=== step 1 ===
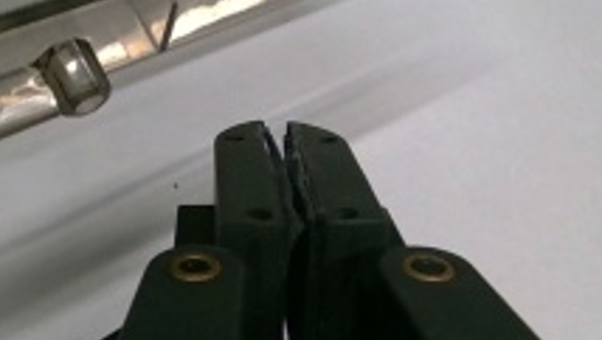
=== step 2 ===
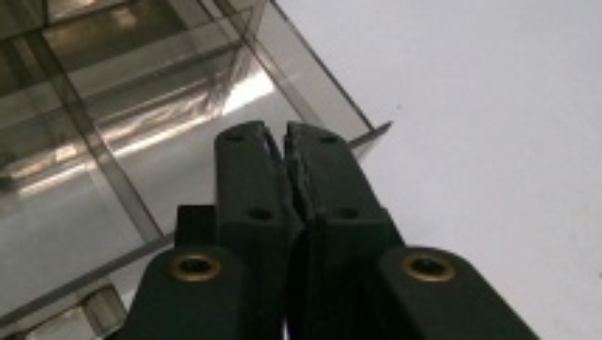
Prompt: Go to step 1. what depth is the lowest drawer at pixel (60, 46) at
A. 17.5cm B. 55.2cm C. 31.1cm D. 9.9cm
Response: D

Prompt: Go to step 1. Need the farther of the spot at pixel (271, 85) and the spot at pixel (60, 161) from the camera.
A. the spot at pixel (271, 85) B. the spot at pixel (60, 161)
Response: A

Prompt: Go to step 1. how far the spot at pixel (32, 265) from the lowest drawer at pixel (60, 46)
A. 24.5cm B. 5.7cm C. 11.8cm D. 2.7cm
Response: B

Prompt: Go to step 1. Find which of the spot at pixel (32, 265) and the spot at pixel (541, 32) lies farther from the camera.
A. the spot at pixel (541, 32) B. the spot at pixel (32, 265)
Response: A

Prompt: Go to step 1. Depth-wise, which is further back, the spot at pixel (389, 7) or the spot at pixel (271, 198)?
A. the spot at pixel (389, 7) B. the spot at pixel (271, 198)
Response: A

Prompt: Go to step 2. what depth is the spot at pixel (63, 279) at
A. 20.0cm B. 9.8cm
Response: A

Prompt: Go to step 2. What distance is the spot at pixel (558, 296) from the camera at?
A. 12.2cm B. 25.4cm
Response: B

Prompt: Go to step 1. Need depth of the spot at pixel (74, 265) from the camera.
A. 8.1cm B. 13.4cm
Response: B

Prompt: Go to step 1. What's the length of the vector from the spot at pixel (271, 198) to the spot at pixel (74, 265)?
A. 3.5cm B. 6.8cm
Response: B

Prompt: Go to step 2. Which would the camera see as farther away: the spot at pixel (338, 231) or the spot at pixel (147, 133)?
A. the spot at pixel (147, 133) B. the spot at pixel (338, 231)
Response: A

